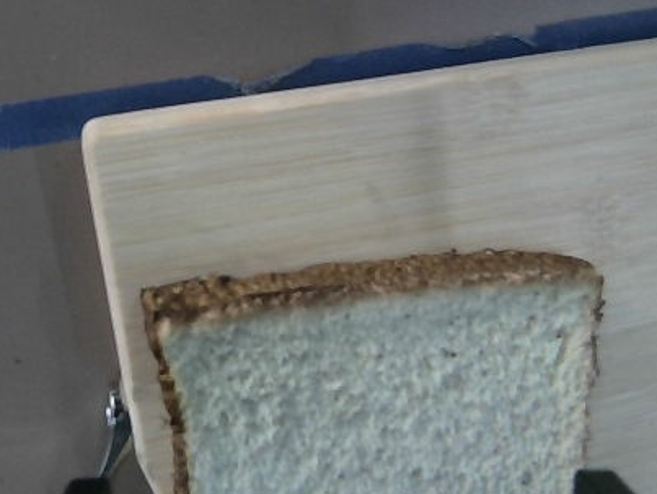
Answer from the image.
Report the depth value at the spot at pixel (525, 33). No need to be exact.
192 mm
Where along the depth axis is the spot at pixel (434, 93), counting from the camera? No need to be exact.
176 mm
Where along the depth axis is the spot at pixel (344, 145), counting from the camera? No need to be exact.
173 mm
What's the 3D distance the spot at pixel (217, 206) to the spot at pixel (344, 145)? No need to be exact.
32 mm
Give me the range from the camera to the spot at pixel (379, 111). No need to be exact.
173 mm
I'd like the distance from the camera to the spot at pixel (251, 400). No need to be exact.
163 mm
If you stretched a string from the spot at pixel (525, 33) straight to the spot at pixel (251, 400), how long would it be? No need to be exact.
113 mm
